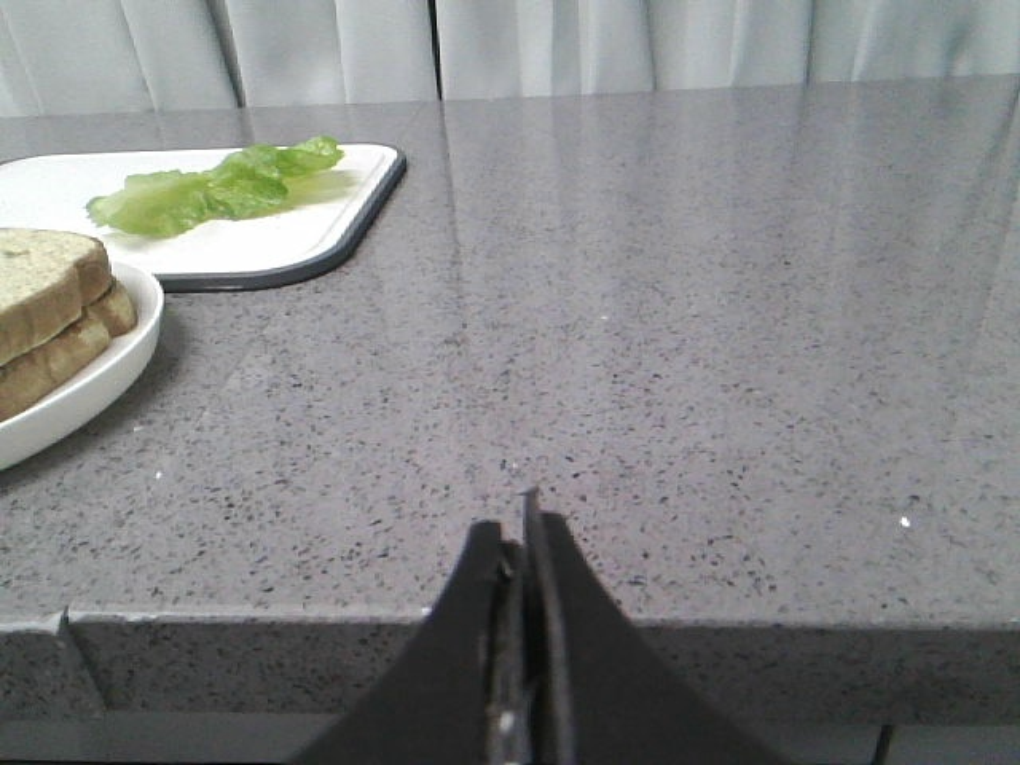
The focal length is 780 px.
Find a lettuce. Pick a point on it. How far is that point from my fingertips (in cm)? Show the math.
Where the fingertips would meet: at (525, 579), depth ≈ 11.7 cm
Lettuce: at (168, 203), depth ≈ 44.0 cm
Ahead = object depth - fingertip depth = 44.0 - 11.7 = 32.3 cm
Right of the fingertips ≈ -19.1 cm
Down from the fingertips ≈ -12.2 cm
Straight-line distance = √(ahead² + right² + down²) = √(32.3² + (-19.1)² + (-12.2)²) = 39.5 cm
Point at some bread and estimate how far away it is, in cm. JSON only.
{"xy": [54, 271], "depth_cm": 30.7}
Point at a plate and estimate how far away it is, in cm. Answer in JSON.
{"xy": [98, 386], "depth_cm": 27.6}
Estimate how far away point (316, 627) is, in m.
0.201
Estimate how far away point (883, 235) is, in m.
0.400
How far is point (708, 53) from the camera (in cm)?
72.1
